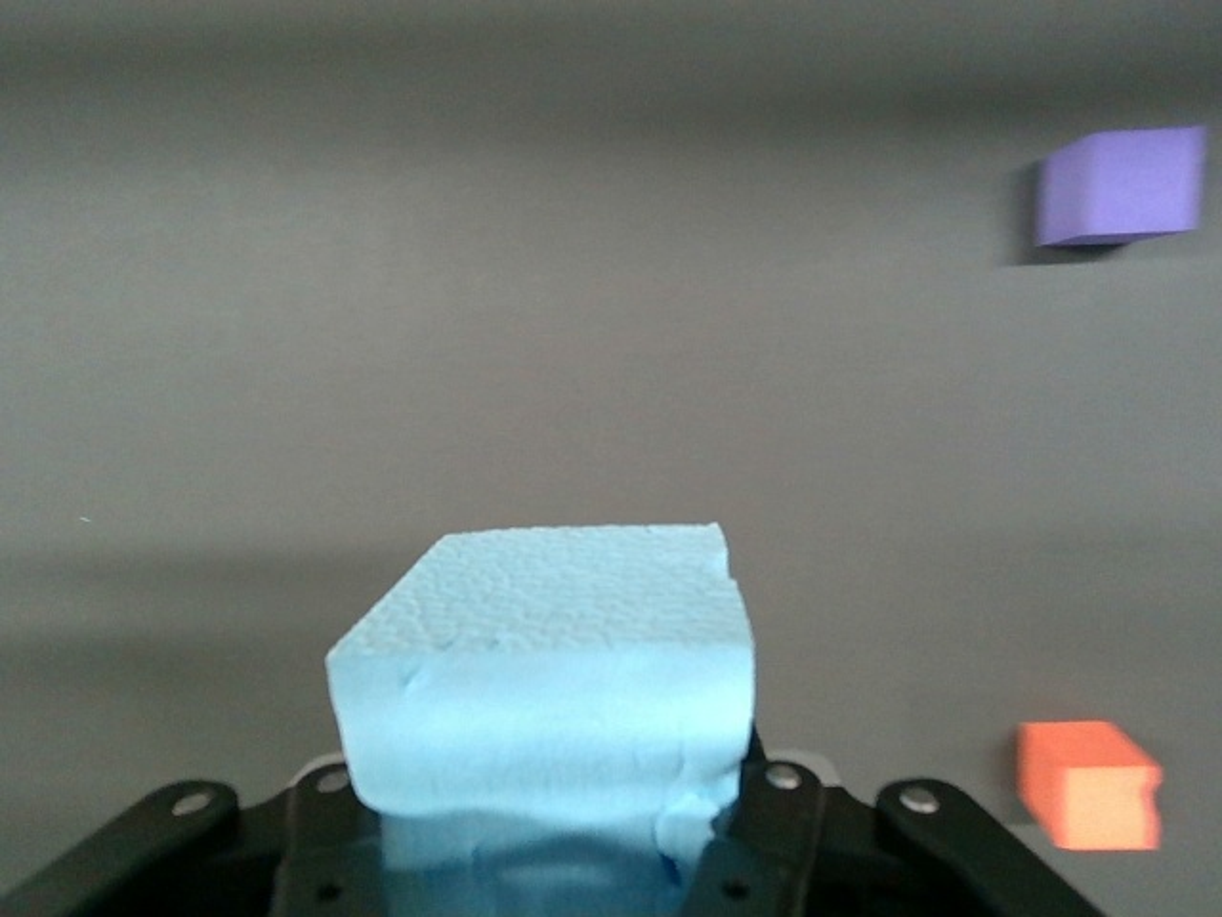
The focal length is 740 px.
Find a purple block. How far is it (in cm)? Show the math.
Position in the image: (1117, 186)
Endpoints: (1117, 132), (1123, 241)
Size in the image = sqrt((1123 - 1117)**2 + (241 - 132)**2) = 109 px
True size ~ 6.3 cm
Depth = focal length * true size / size in the image = 740 * 6.3 / 109 = 42.8 cm
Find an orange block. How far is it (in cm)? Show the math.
Position in the image: (1089, 784)
Endpoints: (1089, 721), (1089, 849)
Size in the image = 849 - 721 = 128 px
True size ~ 8.8 cm
Depth = focal length * true size / size in the image = 740 * 8.8 / 128 = 50.9 cm
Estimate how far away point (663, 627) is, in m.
0.12
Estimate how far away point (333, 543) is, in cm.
59.0
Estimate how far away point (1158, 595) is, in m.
0.54
